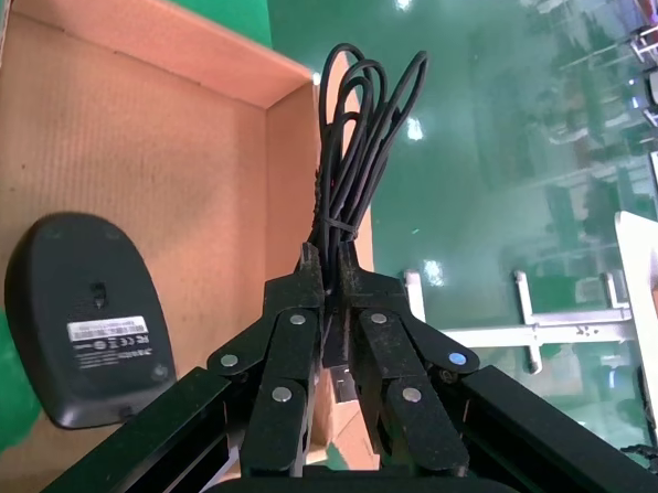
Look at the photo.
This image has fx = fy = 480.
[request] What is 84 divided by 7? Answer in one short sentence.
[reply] 84 divided by 7 is 12.
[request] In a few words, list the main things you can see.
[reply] Computer mouse, bundled black cable, cardboard box, black gripper, green floor, metal frame legs
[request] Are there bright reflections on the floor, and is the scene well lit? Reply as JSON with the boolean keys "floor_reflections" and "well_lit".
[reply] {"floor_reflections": true, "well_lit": true}
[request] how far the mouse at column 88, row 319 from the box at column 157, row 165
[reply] Looks like 0.107 meters.
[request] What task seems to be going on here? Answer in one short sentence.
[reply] The gripper seems to be handling a mouse's bundled cable, either packing it into a cardboard box or taking it out.
